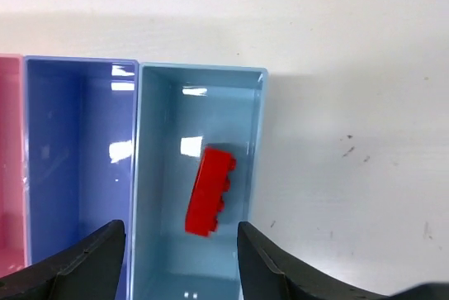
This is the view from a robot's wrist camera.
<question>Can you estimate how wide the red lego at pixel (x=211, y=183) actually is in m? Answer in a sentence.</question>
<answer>The physical width of the red lego at pixel (x=211, y=183) comes out to 0.022 m.</answer>
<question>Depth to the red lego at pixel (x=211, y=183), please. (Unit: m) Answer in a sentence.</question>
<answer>The distance between the camera and the red lego at pixel (x=211, y=183) comes out to 0.231 m.</answer>
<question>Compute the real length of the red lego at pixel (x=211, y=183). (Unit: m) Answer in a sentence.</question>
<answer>From one end to the other, the red lego at pixel (x=211, y=183) is roughly 0.063 m.</answer>
